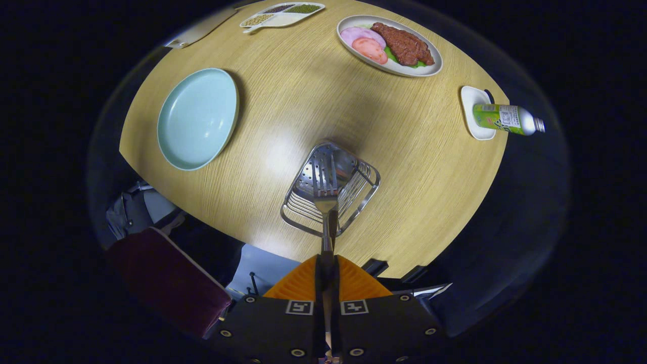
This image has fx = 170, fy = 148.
Can you tell how far pixel [418, 198] is from the camera in inches?
10.8

Estimate the distance between the camera and the plate seen at [198, 118]. Use inches.
7.5

Tell me if pixel [446, 285] is farther away than pixel [337, 260]. Yes or no?
Yes

Can you see whether pixel [364, 287] or pixel [269, 198] is farther from the camera?
pixel [269, 198]

